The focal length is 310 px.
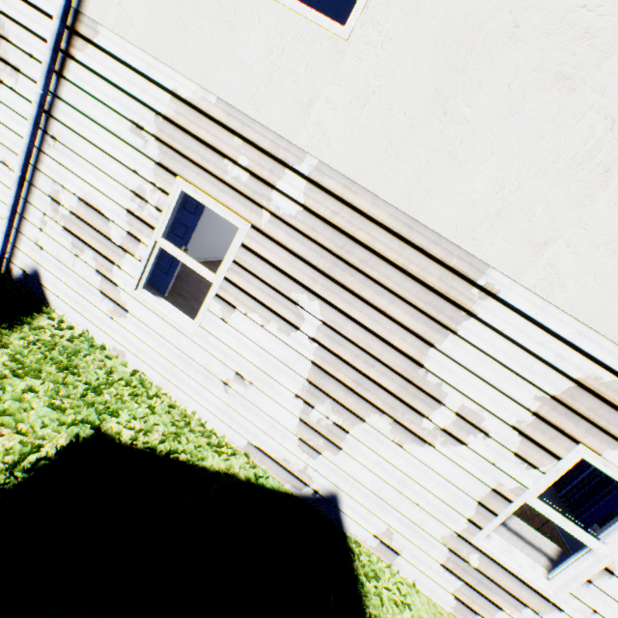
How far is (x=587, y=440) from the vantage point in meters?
2.98

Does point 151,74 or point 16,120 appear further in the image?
point 16,120

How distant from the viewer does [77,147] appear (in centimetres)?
378

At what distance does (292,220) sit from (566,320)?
278 centimetres

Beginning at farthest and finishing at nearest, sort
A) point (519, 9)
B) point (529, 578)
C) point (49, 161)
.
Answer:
1. point (49, 161)
2. point (529, 578)
3. point (519, 9)

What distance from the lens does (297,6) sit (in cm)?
288

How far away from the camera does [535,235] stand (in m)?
2.77

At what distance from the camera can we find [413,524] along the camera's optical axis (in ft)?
11.8

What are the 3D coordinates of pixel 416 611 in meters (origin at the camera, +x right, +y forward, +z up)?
(1.22, 3.51, -3.44)

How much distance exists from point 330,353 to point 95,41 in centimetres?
439

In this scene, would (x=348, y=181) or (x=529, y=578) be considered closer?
(x=348, y=181)

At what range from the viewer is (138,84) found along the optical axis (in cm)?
343

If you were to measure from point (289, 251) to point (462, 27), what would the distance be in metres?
2.44

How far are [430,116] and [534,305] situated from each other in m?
1.99

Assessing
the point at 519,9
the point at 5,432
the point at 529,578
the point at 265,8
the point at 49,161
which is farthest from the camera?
the point at 49,161

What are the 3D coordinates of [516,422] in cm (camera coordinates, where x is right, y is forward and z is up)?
(209, 311, -114)

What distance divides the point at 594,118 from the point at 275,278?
10.2 ft

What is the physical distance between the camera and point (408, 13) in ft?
8.84

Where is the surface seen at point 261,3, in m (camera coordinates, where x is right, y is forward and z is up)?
(-0.46, 2.97, 2.94)

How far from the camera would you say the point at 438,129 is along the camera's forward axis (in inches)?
110

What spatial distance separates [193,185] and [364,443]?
3.53 meters

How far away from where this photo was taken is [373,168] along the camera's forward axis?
3.00 meters
